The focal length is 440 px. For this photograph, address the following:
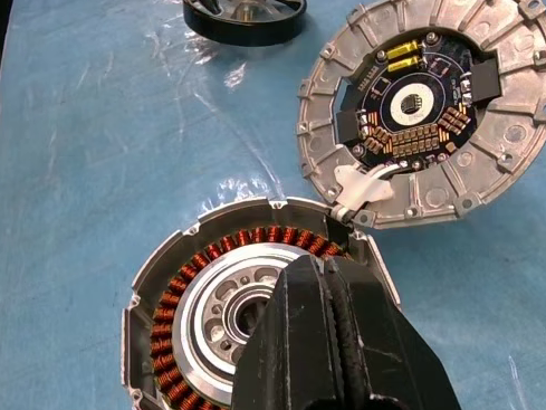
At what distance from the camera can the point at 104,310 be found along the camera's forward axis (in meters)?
0.19

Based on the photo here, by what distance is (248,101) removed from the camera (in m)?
0.26

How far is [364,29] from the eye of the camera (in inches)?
6.85

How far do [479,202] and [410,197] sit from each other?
2.2 centimetres

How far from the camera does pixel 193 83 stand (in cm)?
28.6

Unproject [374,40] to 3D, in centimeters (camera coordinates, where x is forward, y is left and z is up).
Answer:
(17.1, -3.8, 6.2)

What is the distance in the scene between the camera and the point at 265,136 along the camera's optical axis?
0.24 meters

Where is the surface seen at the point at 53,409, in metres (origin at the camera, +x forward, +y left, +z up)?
(0.166, 0.086, -0.080)

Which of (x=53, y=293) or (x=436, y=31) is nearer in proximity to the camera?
(x=436, y=31)

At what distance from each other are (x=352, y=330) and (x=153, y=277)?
0.354ft

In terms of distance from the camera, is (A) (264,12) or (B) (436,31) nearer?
(B) (436,31)

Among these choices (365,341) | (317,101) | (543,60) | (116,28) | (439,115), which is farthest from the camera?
(116,28)

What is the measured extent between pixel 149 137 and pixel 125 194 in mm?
43

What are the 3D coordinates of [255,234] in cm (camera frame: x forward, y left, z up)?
(17.0, 0.7, -1.1)

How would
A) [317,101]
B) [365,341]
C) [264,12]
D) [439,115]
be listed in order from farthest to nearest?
[264,12] > [317,101] > [439,115] > [365,341]

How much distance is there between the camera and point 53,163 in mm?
262

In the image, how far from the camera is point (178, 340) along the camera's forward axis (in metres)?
0.14

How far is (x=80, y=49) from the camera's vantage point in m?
0.34

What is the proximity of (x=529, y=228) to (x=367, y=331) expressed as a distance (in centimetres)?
14.4

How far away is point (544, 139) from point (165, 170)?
17.5 centimetres

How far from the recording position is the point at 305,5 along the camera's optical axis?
0.30m

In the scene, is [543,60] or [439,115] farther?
[439,115]

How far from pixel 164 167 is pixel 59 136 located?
8.7 centimetres
